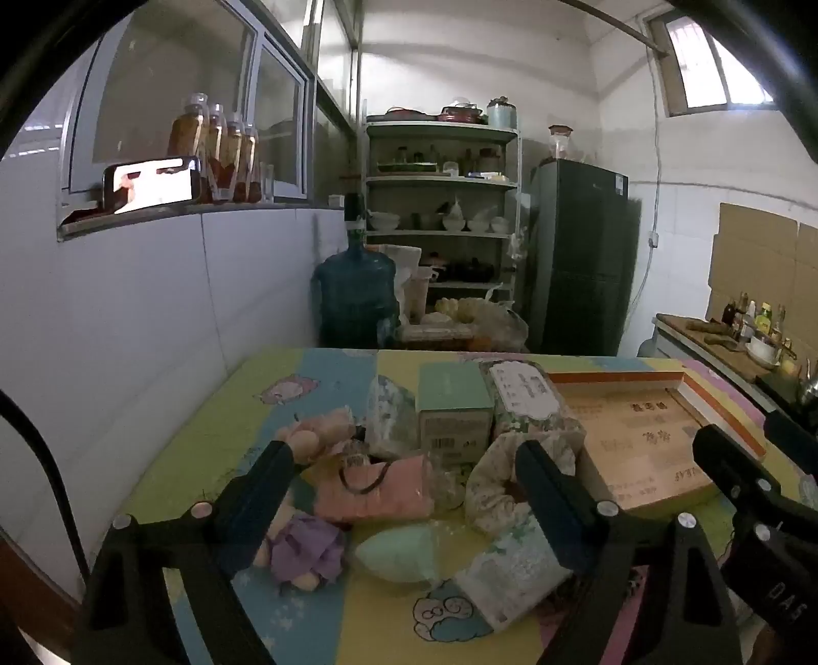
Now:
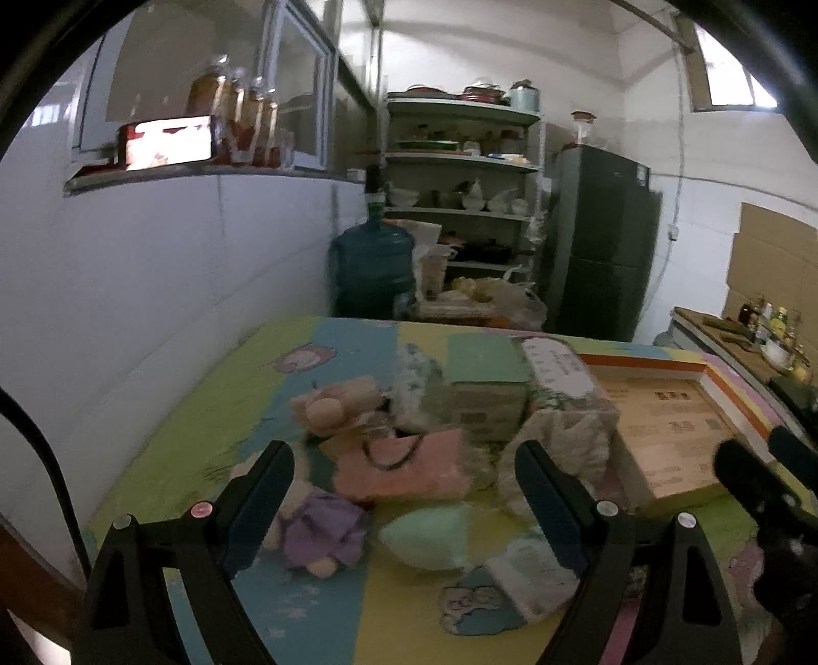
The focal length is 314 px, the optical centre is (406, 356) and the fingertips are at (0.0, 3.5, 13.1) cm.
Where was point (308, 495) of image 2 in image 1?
[292, 517]
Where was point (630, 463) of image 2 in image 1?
[598, 478]
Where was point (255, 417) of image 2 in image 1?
[243, 447]
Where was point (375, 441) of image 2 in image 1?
[350, 468]
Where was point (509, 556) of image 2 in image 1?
[474, 570]
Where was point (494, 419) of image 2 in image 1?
[462, 443]
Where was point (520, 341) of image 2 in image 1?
[489, 366]
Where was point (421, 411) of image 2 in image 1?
[392, 438]
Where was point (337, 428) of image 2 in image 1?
[316, 457]
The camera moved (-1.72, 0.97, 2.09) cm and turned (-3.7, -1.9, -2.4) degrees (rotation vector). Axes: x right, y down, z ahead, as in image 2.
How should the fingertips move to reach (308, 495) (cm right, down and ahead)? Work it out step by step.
Same point in image 1: (292, 517)
Lens distortion: too large to triangulate
Estimated depth ≈ 18.6 cm
Right of the camera ≈ -6.4 cm
Down from the camera ≈ 9.1 cm
From the fingertips = (right, down, depth) - fingertips = (-6.4, 9.1, 18.6) - (0.0, 3.5, 13.1) = (-6.4, 5.6, 5.5) cm
Would the fingertips close on that exact spot? no
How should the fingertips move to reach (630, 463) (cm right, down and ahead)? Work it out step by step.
Same point in image 1: (598, 478)
Lens distortion: too large to triangulate
Estimated depth ≈ 21.3 cm
Right of the camera ≈ 19.8 cm
Down from the camera ≈ 9.4 cm
From the fingertips = (right, down, depth) - fingertips = (19.8, 9.4, 21.3) - (0.0, 3.5, 13.1) = (19.8, 5.9, 8.2) cm
Would the fingertips close on that exact spot? no
